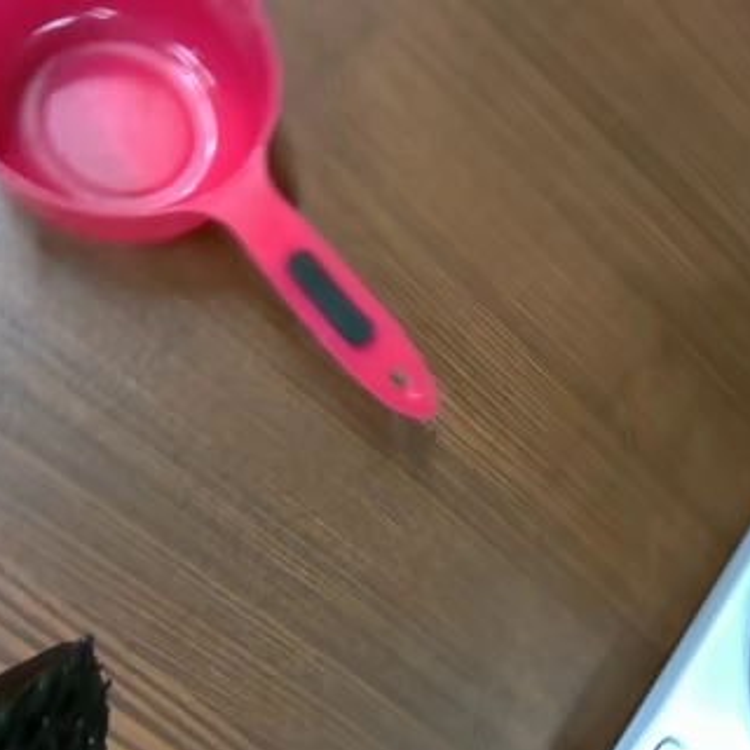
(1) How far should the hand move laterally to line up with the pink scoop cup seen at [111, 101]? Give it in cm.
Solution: 11.6 cm to the left
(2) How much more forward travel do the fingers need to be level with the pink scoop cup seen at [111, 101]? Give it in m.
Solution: 0.191 m
